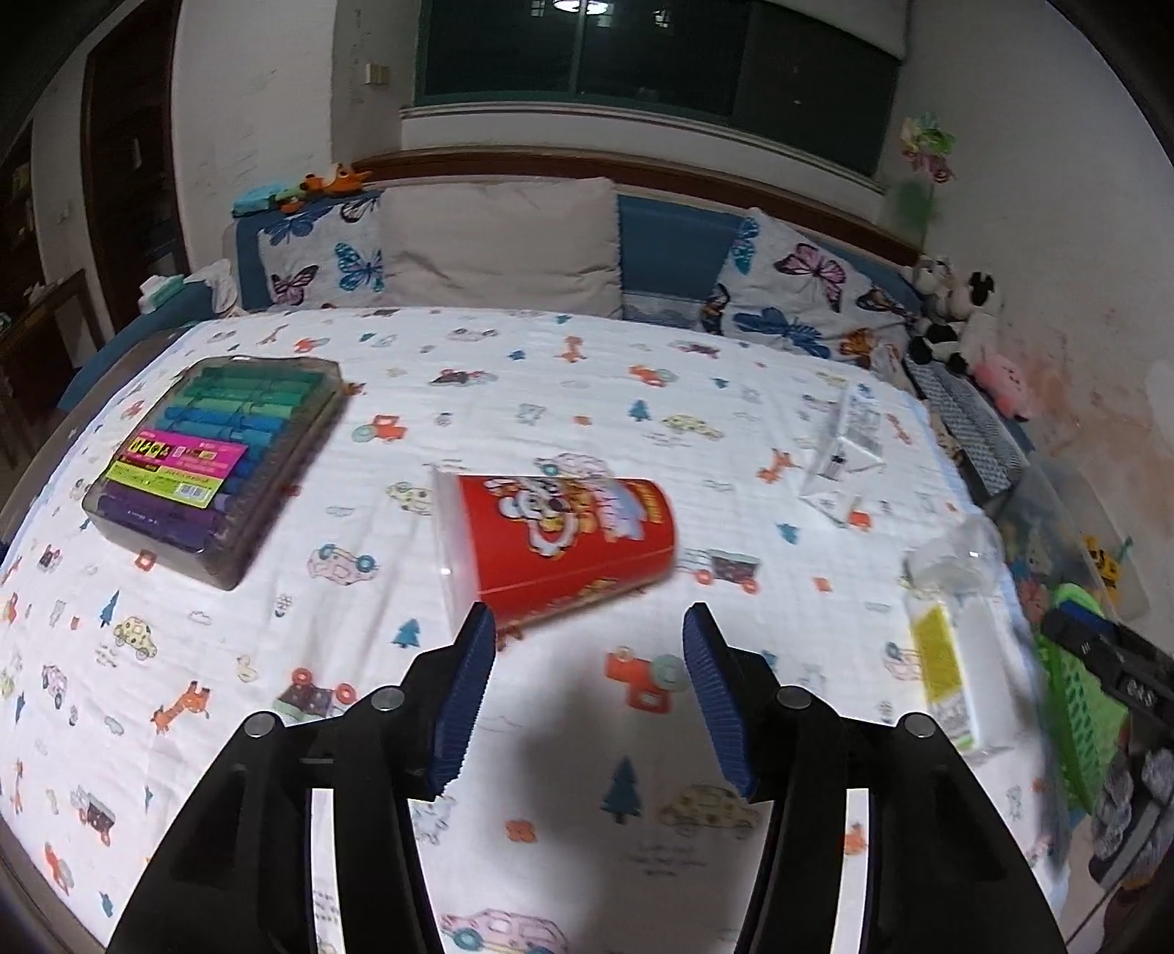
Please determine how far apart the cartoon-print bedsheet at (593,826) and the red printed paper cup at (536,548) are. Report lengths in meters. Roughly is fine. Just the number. 0.13
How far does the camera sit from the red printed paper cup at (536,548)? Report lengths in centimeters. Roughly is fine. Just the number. 19
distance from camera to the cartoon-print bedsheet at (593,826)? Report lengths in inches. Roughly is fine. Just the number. 6
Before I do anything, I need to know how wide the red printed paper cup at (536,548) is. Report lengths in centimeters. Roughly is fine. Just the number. 6
